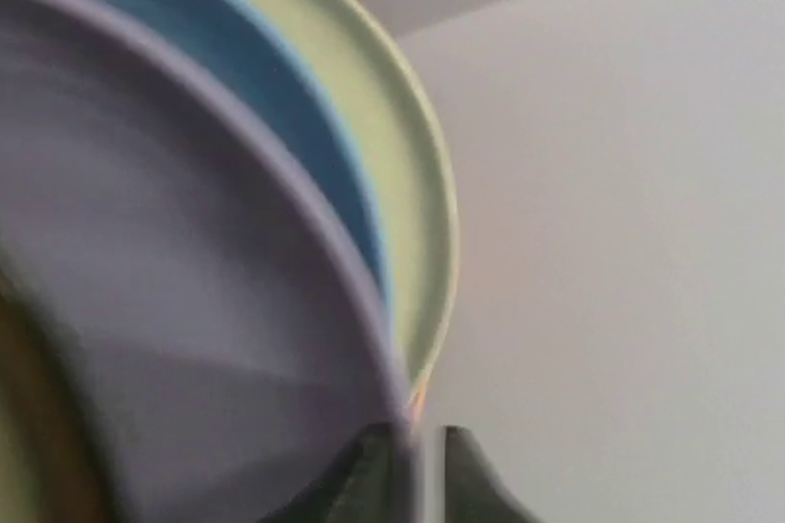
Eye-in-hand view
Q1. How far left or right should I steer the arm to line up with the lavender plate located at (173, 315) in meters? Roughly is fine. Return JSON. Use signs: + is right.
A1. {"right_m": -0.06}

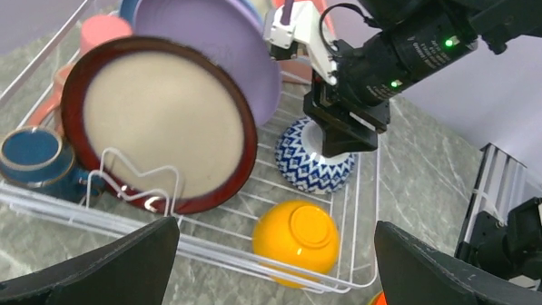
Q2. How far left or right should I steer the arm to line up with the navy cup in meters? Roughly is fine. Return JSON. Count right as positive.
A2. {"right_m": -0.23}

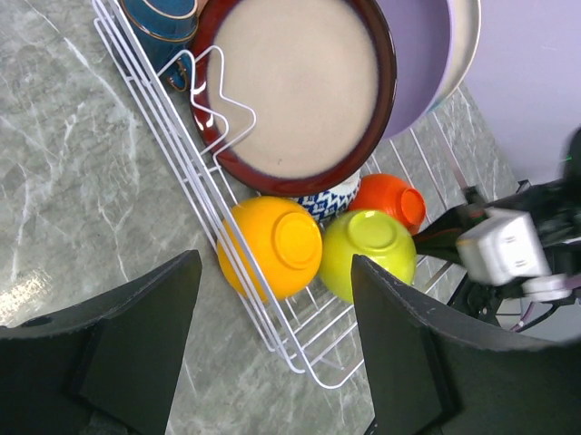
Q3. How far left or right should I steer the arm to line up with the red-orange bowl located at (391, 201) in meters? Roughly is fine. Return JSON. Positive means right.
A3. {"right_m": 0.13}

